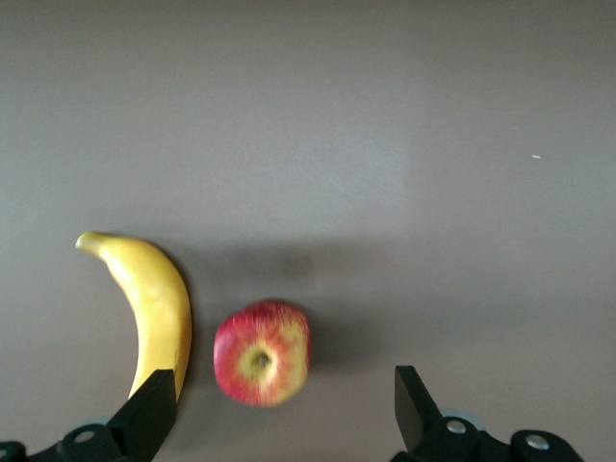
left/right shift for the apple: Left: 23 mm
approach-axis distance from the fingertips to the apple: 88 mm
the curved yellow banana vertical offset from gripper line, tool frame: Up: 18 mm
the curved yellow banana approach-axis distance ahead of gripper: 114 mm
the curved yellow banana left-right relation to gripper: Left
